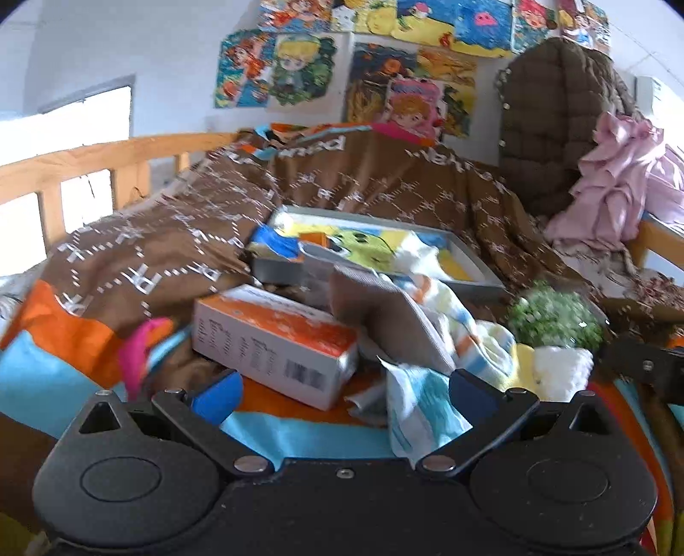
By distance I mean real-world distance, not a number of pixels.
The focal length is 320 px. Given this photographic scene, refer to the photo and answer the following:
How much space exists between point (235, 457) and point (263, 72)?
1.434 meters

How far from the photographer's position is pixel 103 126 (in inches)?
44.98

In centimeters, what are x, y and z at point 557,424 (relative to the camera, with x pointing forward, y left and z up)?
(6.6, -5.6, -3.4)

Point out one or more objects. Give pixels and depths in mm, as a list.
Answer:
- grey-brown folded cloth (384, 320): 238 mm
- crumpled white-and-blue wrapper (419, 406): 197 mm
- pink scrap (137, 350): 194 mm
- pale wooden rail (85, 166): 366 mm
- barcode (305, 374): 221 mm

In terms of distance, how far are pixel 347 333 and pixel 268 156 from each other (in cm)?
84.4

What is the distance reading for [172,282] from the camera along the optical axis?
0.936 feet

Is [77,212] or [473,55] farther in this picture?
[77,212]

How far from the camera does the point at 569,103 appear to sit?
2.147ft

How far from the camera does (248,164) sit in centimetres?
81.7

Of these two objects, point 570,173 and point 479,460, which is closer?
point 479,460

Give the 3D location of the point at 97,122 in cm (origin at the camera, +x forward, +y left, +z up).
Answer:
(112.7, 133.2, 92.7)

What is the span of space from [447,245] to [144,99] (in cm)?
152.6

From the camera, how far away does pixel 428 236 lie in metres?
0.641

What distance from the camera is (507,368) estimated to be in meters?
0.241

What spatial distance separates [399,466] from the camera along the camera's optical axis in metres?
0.059

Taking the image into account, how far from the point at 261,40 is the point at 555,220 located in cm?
129.7

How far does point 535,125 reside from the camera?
77.9 cm

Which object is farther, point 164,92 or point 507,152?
point 164,92
